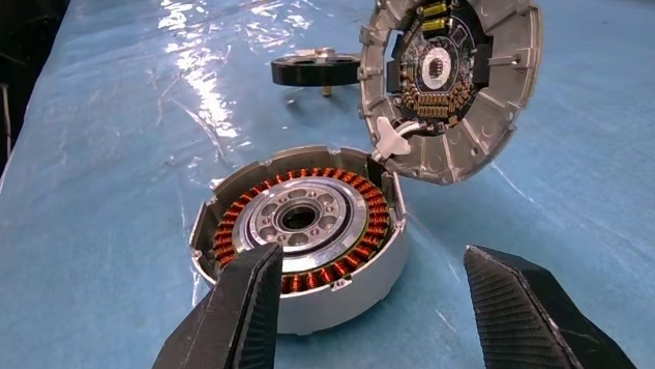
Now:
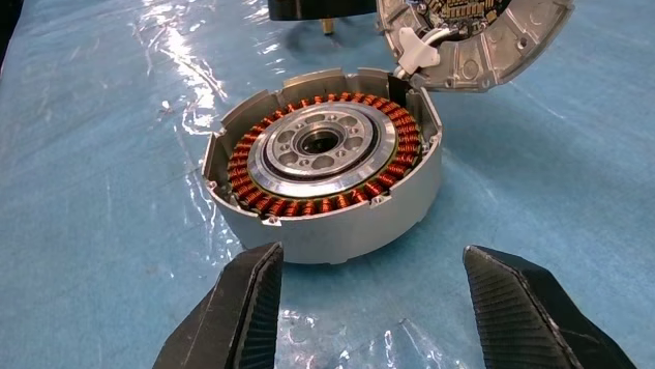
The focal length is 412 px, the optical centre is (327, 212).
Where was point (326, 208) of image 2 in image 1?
[295, 286]
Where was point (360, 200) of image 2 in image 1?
[326, 280]
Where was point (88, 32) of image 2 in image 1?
[109, 76]
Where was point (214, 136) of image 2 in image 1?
[206, 204]
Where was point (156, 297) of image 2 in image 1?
[141, 351]
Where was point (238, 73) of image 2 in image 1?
[240, 130]
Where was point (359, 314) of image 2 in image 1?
out of view
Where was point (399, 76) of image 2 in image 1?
[376, 159]
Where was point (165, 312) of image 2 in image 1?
[147, 367]
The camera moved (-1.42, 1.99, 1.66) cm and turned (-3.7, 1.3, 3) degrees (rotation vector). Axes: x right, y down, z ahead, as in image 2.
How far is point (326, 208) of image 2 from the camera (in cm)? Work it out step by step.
Same point in image 1: (295, 286)
Lens distortion: small
With the camera's turn undone = (295, 286) rotated by (3.7, -1.3, -3) degrees = (289, 261)
Disparity in y = 261 - 208 = 53 px
Pixels from centre = 261 - 212 = 49 px
Depth = (focal length · move down - pixels from centre · move ahead) / disparity = (412 · 1.99 - 49 · 1.66) / 53 = (819.88 - 81.34) / 53 = 738.54 / 53 = 13.9 cm
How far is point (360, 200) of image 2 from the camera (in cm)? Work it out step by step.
Same point in image 1: (326, 280)
Lens distortion: small
With the camera's turn undone = (326, 280) rotated by (3.7, -1.3, -3) degrees = (320, 253)
Disparity in y = 253 - 200 = 53 px
Pixels from centre = 253 - 212 = 41 px
Depth = (focal length · move down - pixels from centre · move ahead) / disparity = (412 · 1.99 - 41 · 1.66) / 53 = (819.88 - 68.06) / 53 = 751.82 / 53 = 14.2 cm
